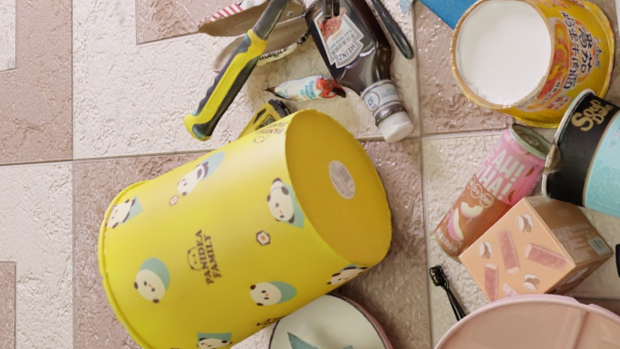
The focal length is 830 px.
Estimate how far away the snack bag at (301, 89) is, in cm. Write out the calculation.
Opposite edges: (267, 91), (339, 84)
Actual span ≈ 8.8 cm
Apparent span = √((339 - 267)² + (91 - 84)²) = 72 px
Distance = focal length × actual span / apparent span = 830 × 8.8 / 72 = 101.4 cm
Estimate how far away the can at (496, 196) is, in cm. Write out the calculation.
Opposite edges: (538, 132), (451, 257)
Actual span ≈ 15.3 cm
Apparent span = √((538 - 451)² + (257 - 132)²) = 152 px
Distance = focal length × actual span / apparent span = 830 × 15.3 / 152 = 83.5 cm
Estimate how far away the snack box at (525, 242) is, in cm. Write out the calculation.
Opposite edges: (484, 296), (586, 215)
Actual span ≈ 12.3 cm
Apparent span = √((586 - 484)² + (296 - 215)²) = 130 px
Distance = focal length × actual span / apparent span = 830 × 12.3 / 130 = 78.5 cm
